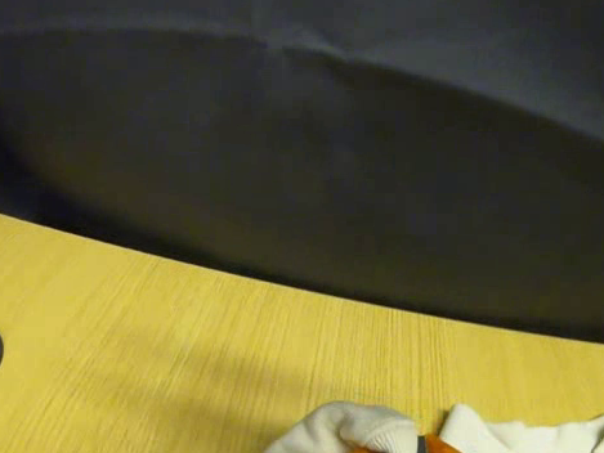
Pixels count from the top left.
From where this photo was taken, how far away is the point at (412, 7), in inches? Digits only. 7.3
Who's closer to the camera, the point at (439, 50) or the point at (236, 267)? point at (439, 50)
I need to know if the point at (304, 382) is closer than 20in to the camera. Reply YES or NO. YES
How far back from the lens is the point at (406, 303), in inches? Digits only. 11.6
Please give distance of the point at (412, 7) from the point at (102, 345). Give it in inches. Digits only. 10.7
